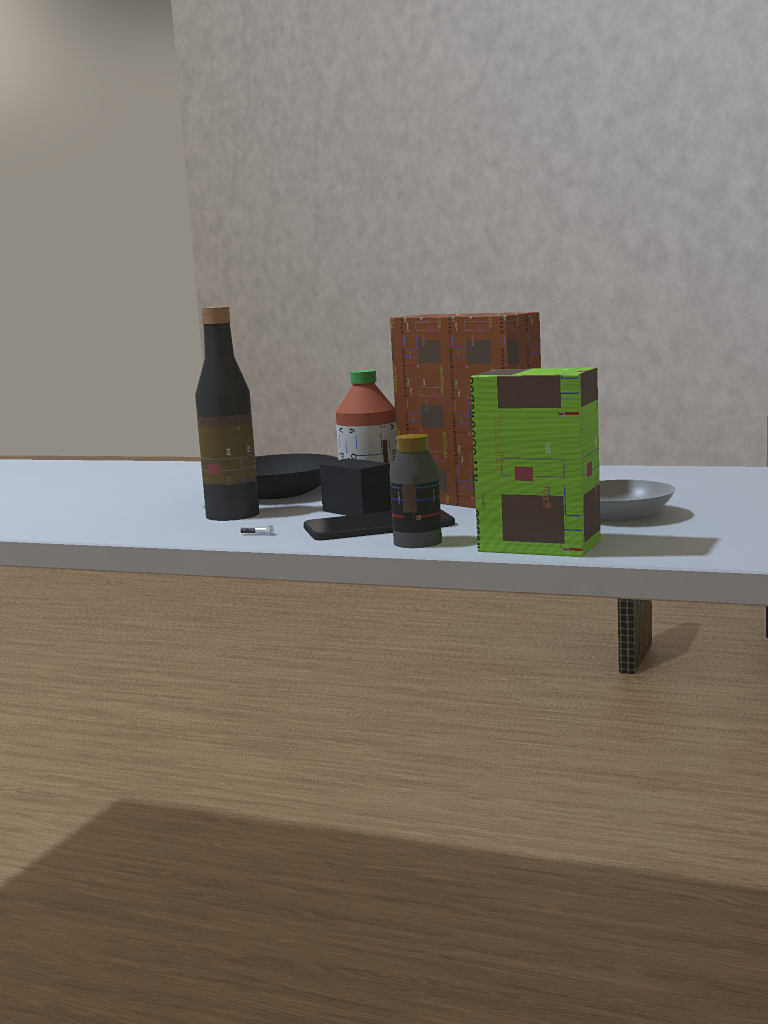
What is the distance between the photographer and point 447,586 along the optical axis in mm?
1087

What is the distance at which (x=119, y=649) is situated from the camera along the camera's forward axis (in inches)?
126.34

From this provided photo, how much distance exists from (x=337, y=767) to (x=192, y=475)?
0.94m

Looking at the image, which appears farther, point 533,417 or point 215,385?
point 215,385

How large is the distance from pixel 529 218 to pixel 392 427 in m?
3.35

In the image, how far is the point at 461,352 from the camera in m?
1.27

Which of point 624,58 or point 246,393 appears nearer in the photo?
point 246,393

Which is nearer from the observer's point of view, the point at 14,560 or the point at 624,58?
the point at 14,560

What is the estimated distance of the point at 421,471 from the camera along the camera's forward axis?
1.11 metres

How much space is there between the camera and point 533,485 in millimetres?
1063

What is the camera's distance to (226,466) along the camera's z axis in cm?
129.5

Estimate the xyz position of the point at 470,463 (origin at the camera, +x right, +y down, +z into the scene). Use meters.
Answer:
(0.094, -0.053, 1.288)

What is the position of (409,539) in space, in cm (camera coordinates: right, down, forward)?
(2.4, 2.6, 112.8)

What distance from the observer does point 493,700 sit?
2676 mm

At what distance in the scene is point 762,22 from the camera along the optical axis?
3682 millimetres

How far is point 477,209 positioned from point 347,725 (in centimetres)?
273.2

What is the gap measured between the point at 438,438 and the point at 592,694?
150.7 cm
